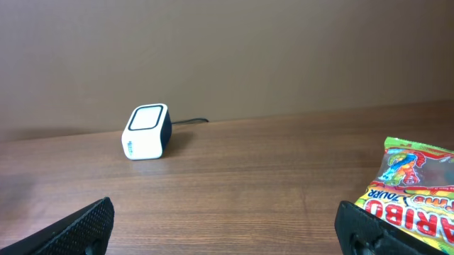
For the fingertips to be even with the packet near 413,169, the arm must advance 7 inches.
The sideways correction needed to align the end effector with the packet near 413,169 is 9 inches right.
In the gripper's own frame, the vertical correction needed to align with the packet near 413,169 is 4 inches down.
